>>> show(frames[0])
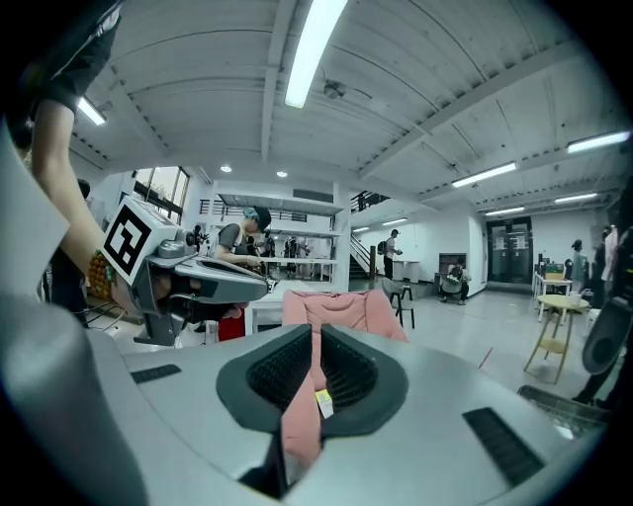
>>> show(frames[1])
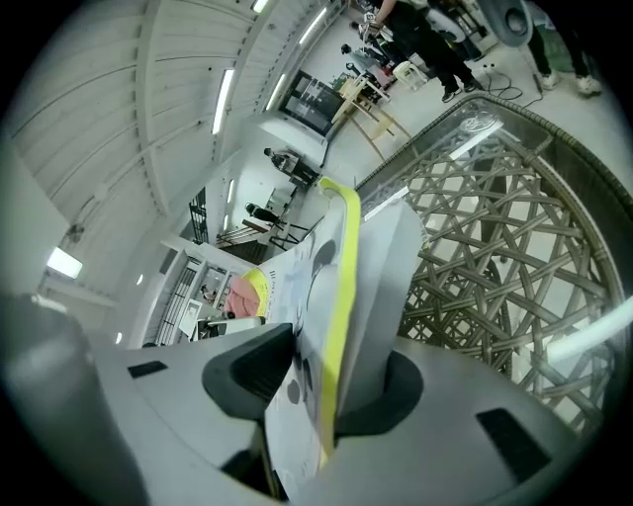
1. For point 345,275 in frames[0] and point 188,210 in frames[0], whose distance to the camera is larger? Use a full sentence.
Depth comparison of point 345,275 in frames[0] and point 188,210 in frames[0]: the farther is point 188,210 in frames[0].
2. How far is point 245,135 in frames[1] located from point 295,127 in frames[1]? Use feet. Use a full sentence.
The Euclidean distance from point 245,135 in frames[1] to point 295,127 in frames[1] measures 6.4 ft.
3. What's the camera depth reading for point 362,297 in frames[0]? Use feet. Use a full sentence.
Relative to the camera, point 362,297 in frames[0] sits at a depth of 2.9 ft.
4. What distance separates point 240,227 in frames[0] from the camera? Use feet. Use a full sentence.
Point 240,227 in frames[0] has a depth from the camera of 3.5 ft.
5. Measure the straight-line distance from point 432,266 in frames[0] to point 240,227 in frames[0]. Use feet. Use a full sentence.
The Euclidean distance from point 432,266 in frames[0] to point 240,227 in frames[0] measures 17.3 ft.
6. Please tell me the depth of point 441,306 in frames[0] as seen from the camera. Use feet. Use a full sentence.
The z-distance from the camera to point 441,306 in frames[0] is 8.9 ft.
